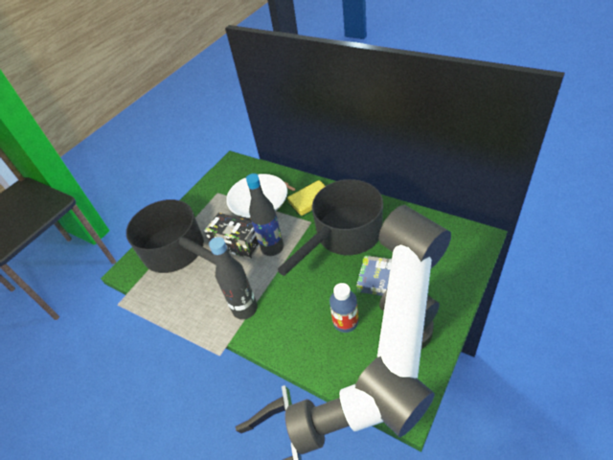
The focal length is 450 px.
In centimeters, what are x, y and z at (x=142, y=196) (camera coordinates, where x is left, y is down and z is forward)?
(99.9, -20.1, 274.7)

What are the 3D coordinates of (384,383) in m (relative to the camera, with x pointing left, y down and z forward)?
(-0.107, 0.210, 0.617)

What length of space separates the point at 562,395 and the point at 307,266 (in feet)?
4.031

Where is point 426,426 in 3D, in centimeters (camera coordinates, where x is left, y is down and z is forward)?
(-21.6, 35.3, 81.0)

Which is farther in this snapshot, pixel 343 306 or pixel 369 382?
pixel 343 306

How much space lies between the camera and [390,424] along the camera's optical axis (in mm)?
609

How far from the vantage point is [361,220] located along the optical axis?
1.158 metres

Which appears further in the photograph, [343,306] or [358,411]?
[343,306]

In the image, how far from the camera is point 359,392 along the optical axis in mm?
634

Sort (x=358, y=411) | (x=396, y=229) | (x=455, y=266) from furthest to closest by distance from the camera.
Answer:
(x=455, y=266) → (x=396, y=229) → (x=358, y=411)

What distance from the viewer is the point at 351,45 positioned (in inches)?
43.65

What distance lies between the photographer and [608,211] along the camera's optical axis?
7.260 ft

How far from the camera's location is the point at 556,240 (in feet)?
7.018

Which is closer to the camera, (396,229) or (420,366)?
(396,229)

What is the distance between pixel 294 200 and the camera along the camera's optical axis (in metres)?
1.207

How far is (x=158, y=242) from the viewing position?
119.9cm

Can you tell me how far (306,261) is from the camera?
1.099 metres

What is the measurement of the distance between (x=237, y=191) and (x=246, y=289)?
15.62 inches

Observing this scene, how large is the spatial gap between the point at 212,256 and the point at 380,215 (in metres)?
0.396

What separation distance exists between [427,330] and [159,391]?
1.394 metres

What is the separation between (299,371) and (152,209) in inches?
22.81

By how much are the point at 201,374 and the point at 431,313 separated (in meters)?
1.343

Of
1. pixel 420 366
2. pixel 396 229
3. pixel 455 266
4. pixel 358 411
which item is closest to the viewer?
pixel 358 411
